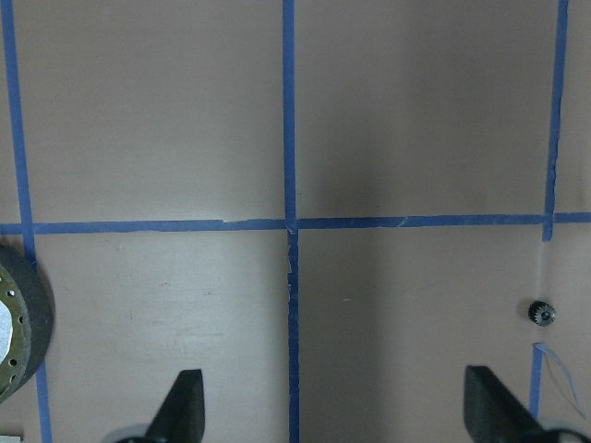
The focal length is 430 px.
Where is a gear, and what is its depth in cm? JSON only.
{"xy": [542, 314], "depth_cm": 41.2}
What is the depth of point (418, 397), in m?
0.426
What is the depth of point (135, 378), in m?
0.414
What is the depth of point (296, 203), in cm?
39.6
